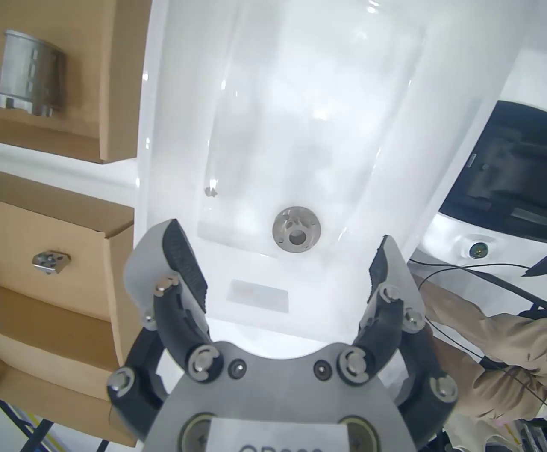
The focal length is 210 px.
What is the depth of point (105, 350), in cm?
26.6
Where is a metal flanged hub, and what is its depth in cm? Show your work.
Position in the image: (297, 228)
Edge pixels: (272, 229), (320, 229)
Size in the image = 320 - 272 = 48 px
True size ≈ 5.5 cm
Depth = focal length * true size / size in the image = 210 * 5.5 / 48 = 24.1 cm
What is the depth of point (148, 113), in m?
0.188
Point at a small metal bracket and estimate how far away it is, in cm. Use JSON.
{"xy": [50, 261], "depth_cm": 23.4}
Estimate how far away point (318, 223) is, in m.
0.233
